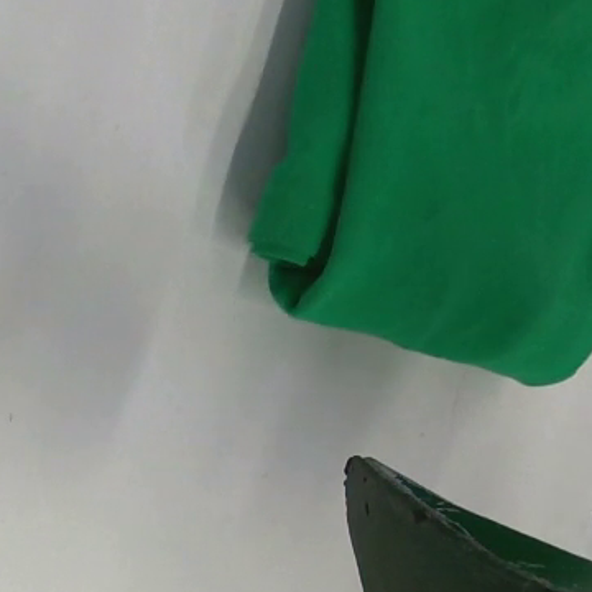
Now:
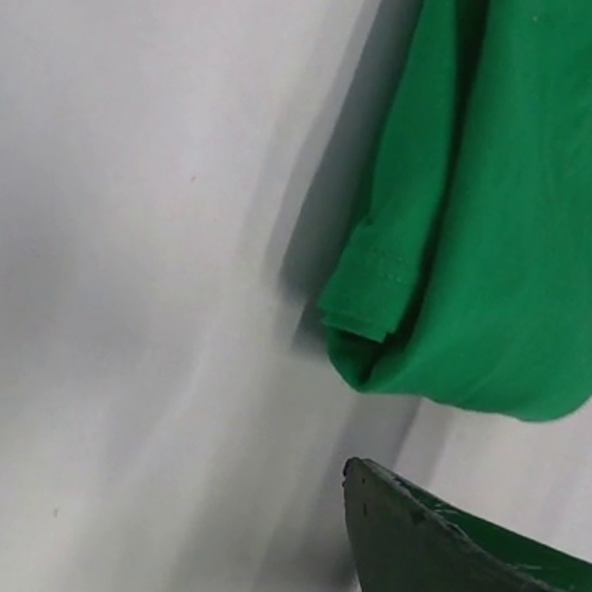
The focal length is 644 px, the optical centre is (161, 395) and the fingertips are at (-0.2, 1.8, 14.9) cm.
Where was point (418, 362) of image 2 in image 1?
[340, 285]
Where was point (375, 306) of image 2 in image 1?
[292, 232]
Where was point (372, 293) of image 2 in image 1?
[288, 220]
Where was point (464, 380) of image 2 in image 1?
[416, 316]
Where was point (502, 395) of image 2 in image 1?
[470, 337]
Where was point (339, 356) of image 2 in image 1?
[277, 287]
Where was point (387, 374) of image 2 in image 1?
[312, 297]
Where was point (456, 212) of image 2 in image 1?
[360, 145]
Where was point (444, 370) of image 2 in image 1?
[378, 298]
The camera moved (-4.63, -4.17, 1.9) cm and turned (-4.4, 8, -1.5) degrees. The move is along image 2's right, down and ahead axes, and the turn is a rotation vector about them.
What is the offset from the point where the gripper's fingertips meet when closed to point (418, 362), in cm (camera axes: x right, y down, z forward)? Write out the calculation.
Match in image 1: (340, 285)
Lens distortion: small
With the camera's turn undone = (340, 285) rotated by (4.4, -8, 1.5) degrees = (252, 241)
Parallax in x = 252 - 418 = -166 px
Pixels from centre = 252 - 161 = 91 px
Depth = (focal length * move right - pixels from centre * move ahead) / parallax = (644 * (-4.63) - 91 * 1.9) / (-166) = (-2981.72 - 172.9) / (-166) = -3154.62 / (-166) = 19.0 cm
Right of the camera = (x - centre x) * depth / focal length = (418 - 161) * 19.0 / 644 = 7.6 cm
Down from the camera = (y - centre y) * depth / focal length = (362 - 395) * 19.0 / 644 = -1.0 cm
From the fingertips = (right, down, depth) - fingertips = (7.6, -1.0, 19.0) - (-0.2, 1.8, 14.9) = (7.8, -2.8, 4.1) cm
Between the fingers? no
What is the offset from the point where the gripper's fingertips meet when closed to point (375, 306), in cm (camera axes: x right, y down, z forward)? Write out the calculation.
Match in image 1: (292, 232)
Lens distortion: small
With the camera's turn undone = (292, 232) rotated by (4.4, -8, 1.5) degrees = (207, 184)
Parallax in x = 207 - 375 = -168 px
Pixels from centre = 207 - 161 = 46 px
Depth = (focal length * move right - pixels from centre * move ahead) / parallax = (644 * (-4.63) - 46 * 1.9) / (-168) = (-2981.72 - 87.4) / (-168) = -3069.12 / (-168) = 18.3 cm
Right of the camera = (x - centre x) * depth / focal length = (375 - 161) * 18.3 / 644 = 6.1 cm
Down from the camera = (y - centre y) * depth / focal length = (306 - 395) * 18.3 / 644 = -2.5 cm
From the fingertips = (right, down, depth) - fingertips = (6.1, -2.5, 18.3) - (-0.2, 1.8, 14.9) = (6.3, -4.3, 3.4) cm
Between the fingers? no
